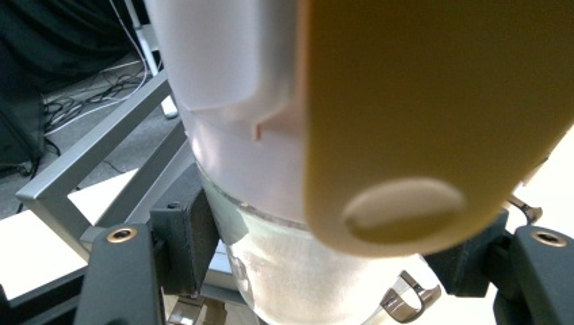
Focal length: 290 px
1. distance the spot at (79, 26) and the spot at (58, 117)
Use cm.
I'd say 52.3 cm.
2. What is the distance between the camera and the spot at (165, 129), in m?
Estimated at 1.544 m.
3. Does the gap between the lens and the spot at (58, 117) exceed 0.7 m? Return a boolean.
true
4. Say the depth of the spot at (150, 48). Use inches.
Around 62.9 in.
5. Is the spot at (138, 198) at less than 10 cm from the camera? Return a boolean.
false
